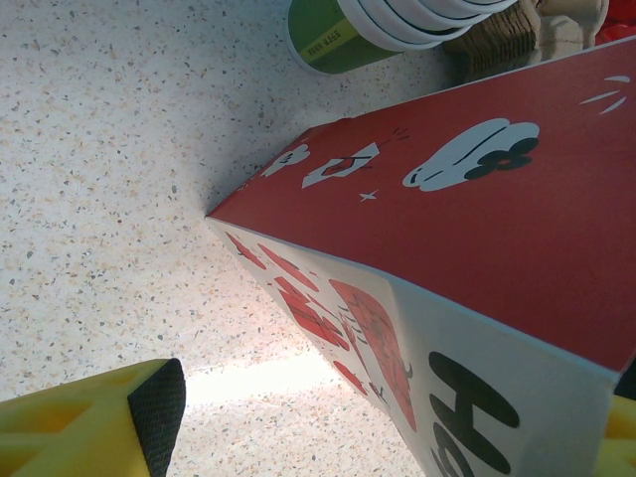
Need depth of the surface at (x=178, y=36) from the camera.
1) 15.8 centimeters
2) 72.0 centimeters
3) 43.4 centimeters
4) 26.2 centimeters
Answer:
4
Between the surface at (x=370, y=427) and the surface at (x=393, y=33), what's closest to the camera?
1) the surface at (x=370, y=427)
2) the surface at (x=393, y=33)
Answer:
2
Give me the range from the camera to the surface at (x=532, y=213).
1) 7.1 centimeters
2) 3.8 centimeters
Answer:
1
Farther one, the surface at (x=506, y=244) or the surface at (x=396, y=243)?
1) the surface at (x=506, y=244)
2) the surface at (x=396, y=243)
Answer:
2
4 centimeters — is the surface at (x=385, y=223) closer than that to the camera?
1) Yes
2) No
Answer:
2
